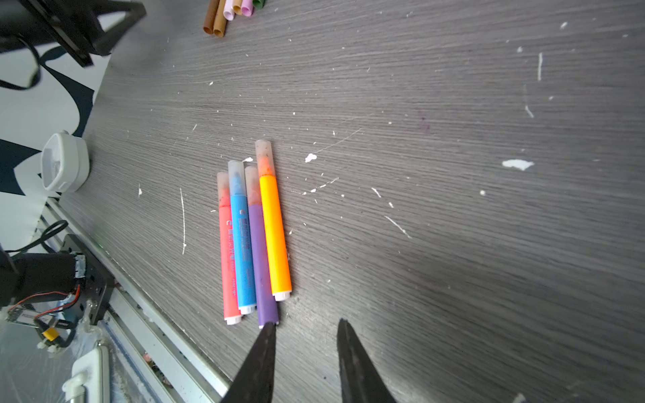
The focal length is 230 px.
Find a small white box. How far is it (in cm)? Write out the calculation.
Location: (65, 162)
Endpoints: (65, 131), (65, 192)
Apparent size = 192 - 131 = 61 px
Real size ≈ 10.8 cm
Distance = focal length × real size / apparent size = 230 × 10.8 / 61 = 40.7 cm
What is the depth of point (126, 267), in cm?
30.6
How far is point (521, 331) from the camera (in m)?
0.115
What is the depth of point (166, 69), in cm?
36.1
